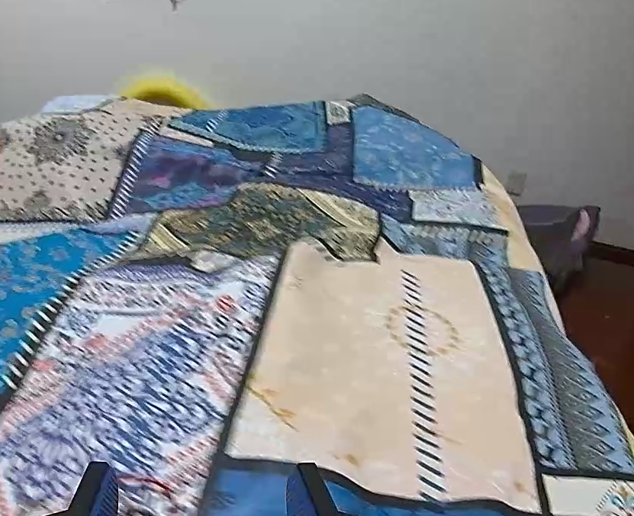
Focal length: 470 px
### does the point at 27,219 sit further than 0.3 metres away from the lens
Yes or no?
yes

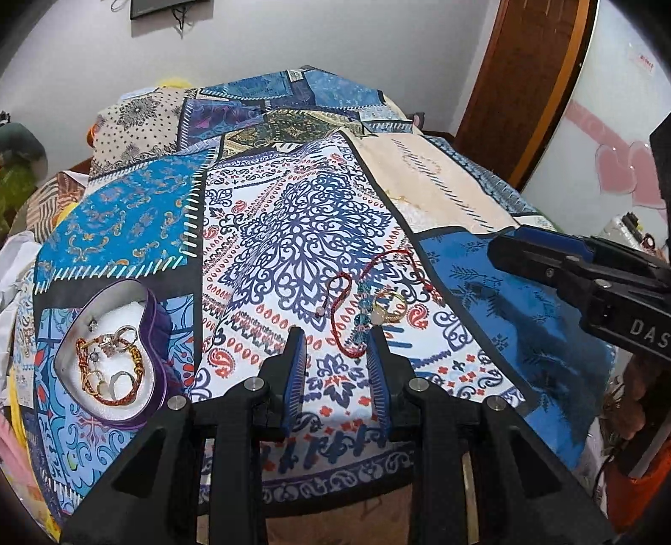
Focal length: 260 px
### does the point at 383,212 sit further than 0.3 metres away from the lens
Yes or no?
no

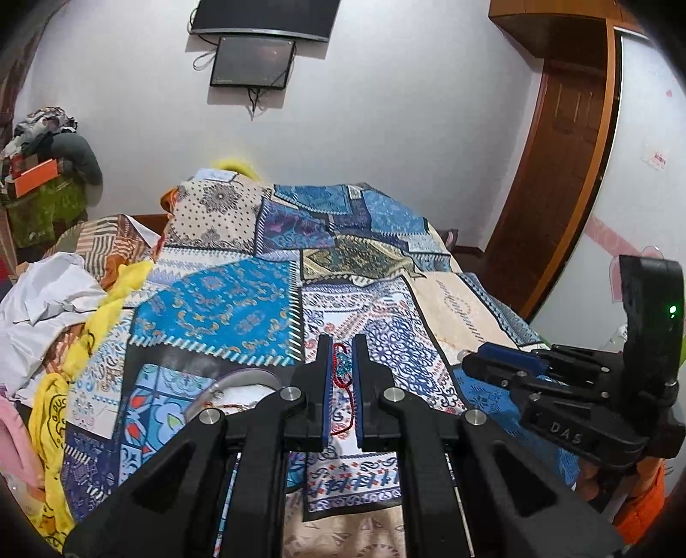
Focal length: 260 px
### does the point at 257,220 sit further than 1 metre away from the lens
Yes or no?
no

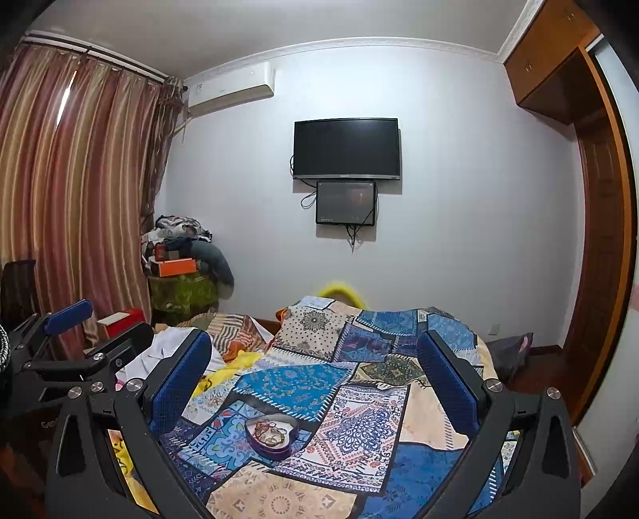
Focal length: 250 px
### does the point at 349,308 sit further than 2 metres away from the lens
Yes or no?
no

